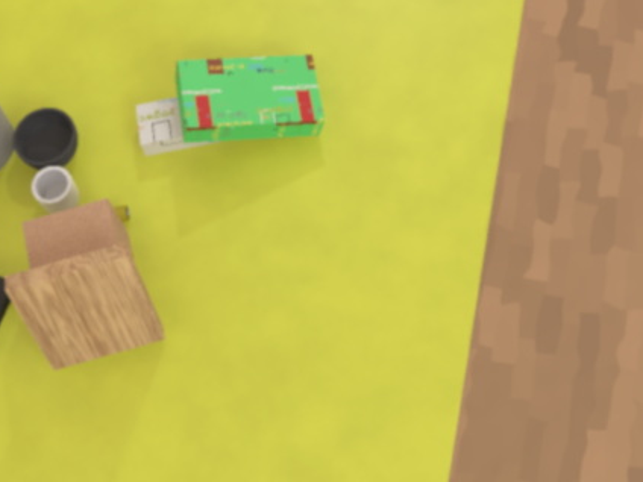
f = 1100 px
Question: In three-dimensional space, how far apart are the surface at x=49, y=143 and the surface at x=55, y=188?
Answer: 2 inches

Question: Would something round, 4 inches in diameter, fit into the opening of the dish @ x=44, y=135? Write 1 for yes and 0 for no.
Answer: 0

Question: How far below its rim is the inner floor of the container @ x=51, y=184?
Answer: 1 inch

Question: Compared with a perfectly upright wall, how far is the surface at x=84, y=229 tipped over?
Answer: 90°

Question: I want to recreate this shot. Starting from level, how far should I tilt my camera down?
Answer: 67°

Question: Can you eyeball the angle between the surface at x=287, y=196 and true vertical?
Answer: 90°

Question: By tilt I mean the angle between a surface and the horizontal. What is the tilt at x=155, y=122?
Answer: 0°

